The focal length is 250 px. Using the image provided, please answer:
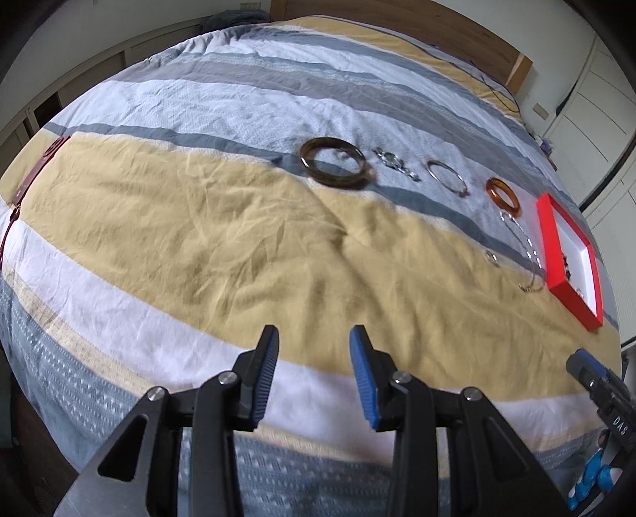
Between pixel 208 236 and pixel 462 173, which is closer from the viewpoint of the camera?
pixel 208 236

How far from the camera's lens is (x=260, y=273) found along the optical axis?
0.170 meters

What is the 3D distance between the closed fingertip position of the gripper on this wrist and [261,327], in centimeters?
4.2

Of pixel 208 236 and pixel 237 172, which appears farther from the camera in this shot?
pixel 237 172

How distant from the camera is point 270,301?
0.162m

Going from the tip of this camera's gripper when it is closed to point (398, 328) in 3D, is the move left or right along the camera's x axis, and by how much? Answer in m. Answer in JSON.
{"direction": "right", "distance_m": 0.061}

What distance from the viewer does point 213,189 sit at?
19.8cm

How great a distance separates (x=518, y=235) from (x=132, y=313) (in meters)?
0.451

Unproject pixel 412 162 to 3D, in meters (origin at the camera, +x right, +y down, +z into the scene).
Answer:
(0.126, -0.136, 0.275)

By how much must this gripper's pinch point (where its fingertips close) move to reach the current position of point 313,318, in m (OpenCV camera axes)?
(-0.001, -0.001, 0.029)

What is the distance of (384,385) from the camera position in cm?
7.2

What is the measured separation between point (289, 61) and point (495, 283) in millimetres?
633

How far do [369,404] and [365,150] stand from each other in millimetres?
273

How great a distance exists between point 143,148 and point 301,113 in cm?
21.2

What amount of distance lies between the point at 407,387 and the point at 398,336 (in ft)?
0.324

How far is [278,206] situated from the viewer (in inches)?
7.80

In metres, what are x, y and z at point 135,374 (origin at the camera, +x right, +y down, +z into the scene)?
(-0.118, 0.070, 0.118)

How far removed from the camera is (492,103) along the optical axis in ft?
2.704

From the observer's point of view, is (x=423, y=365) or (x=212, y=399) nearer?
(x=212, y=399)

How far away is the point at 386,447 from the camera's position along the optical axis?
4.69 inches

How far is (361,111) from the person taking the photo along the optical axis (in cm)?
32.2

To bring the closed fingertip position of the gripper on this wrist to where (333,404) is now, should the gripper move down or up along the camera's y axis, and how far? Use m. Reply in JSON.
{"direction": "down", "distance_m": 0.049}

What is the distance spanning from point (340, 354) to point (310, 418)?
0.046m

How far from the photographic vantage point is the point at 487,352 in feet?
0.543

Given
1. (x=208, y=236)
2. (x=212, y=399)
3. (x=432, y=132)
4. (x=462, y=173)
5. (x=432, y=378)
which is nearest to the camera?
(x=212, y=399)

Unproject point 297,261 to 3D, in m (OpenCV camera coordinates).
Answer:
(-0.012, -0.004, 0.176)

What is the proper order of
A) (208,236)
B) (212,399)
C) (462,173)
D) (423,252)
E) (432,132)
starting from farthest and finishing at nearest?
(432,132) → (462,173) → (423,252) → (208,236) → (212,399)
